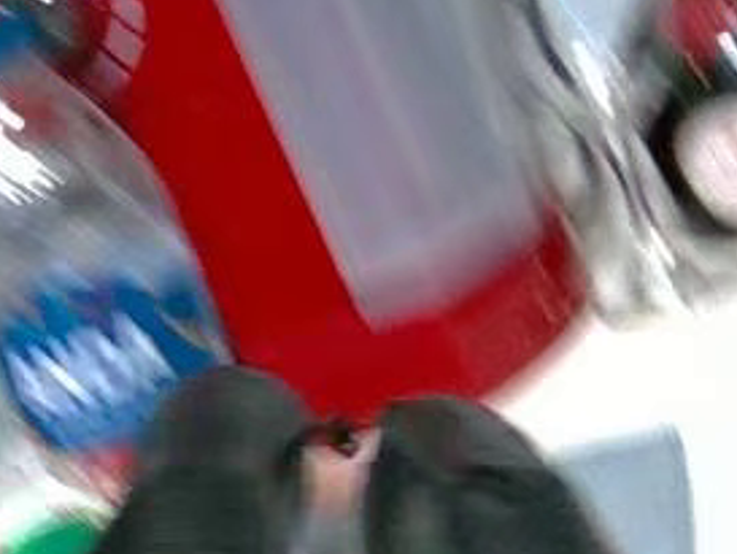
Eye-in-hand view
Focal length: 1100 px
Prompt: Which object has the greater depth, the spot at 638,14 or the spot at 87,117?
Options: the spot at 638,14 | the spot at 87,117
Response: the spot at 638,14

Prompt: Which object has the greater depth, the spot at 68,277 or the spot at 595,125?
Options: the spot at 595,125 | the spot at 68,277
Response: the spot at 595,125

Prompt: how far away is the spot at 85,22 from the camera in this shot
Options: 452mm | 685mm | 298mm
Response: 452mm

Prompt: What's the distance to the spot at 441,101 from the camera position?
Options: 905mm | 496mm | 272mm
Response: 496mm

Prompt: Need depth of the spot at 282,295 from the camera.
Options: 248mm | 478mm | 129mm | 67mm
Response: 478mm

